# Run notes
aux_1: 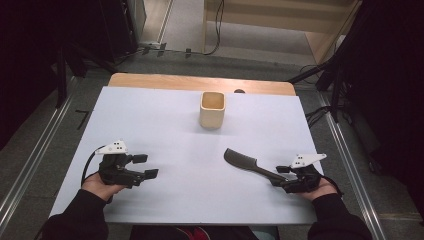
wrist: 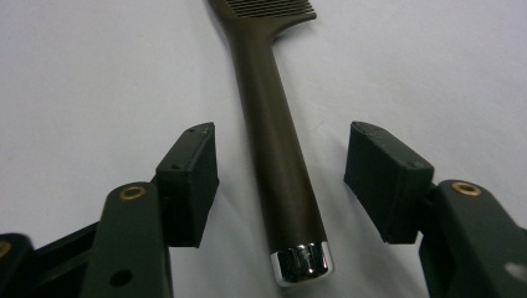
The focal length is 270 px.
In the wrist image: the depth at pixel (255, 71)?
The depth is 113 mm.
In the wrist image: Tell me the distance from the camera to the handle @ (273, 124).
101 mm from the camera.
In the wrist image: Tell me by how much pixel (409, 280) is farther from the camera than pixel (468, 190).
Close to 24 mm.
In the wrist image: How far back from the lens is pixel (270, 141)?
Its depth is about 98 mm.
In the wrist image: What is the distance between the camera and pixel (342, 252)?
The depth is 91 mm.
